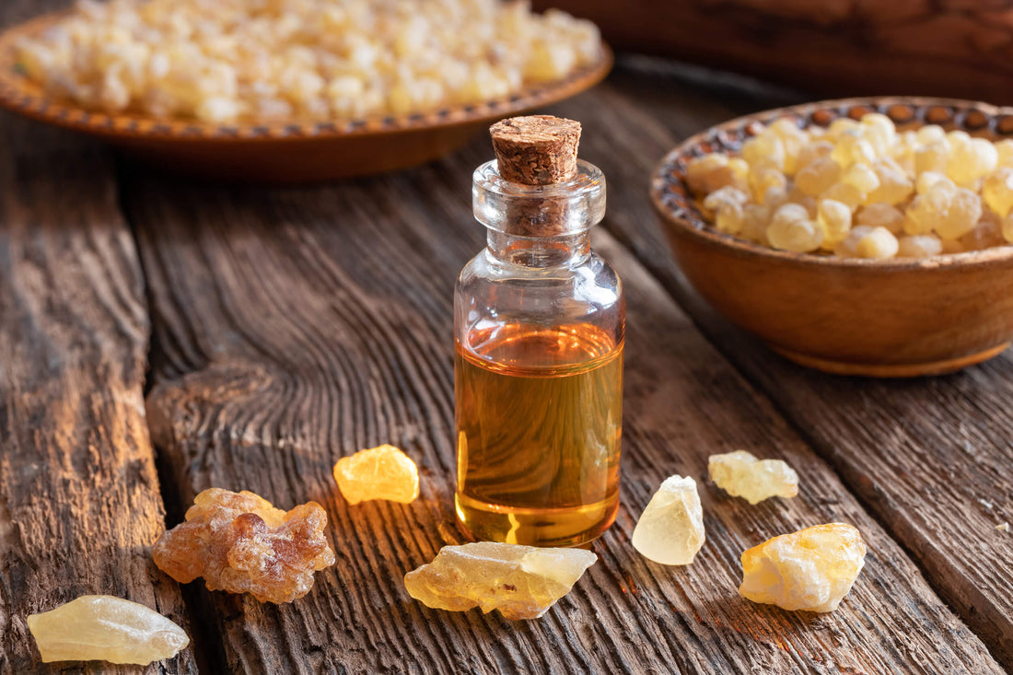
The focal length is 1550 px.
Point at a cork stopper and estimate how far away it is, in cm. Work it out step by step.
Pixel: (536, 149)
Opposite edges: (493, 147), (576, 150)
Size in the image = √((576 − 493)² + (150 − 147)²) = 83 px
Physical size ≈ 1.0 cm
Distance from the camera = focal length × physical size / size in the image = 1550 × 1.0 / 83 = 18.7 cm
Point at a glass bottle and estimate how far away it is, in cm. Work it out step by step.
Pixel: (539, 366)
Opposite edges: (539, 187), (539, 542)
Size in the image = 542 − 187 = 355 px
Physical size ≈ 4.7 cm
Distance from the camera = focal length × physical size / size in the image = 1550 × 4.7 / 355 = 20.5 cm
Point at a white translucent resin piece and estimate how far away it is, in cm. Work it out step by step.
Pixel: (105, 632)
Opposite edges: (29, 627), (189, 640)
Size in the image = √((189 − 29)² + (640 − 627)²) = 161 px
Physical size ≈ 2.0 cm
Distance from the camera = focal length × physical size / size in the image = 1550 × 2.0 / 161 = 19.3 cm
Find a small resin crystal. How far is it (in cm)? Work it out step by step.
Pixel: (497, 577)
Opposite edges: (404, 584), (593, 564)
Size in the image = √((593 − 404)² + (584 − 564)²) = 190 px
Physical size ≈ 2.4 cm
Distance from the camera = focal length × physical size / size in the image = 1550 × 2.4 / 190 = 19.6 cm
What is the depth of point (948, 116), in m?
0.27
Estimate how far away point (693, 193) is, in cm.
26.0
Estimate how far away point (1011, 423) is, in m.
0.24
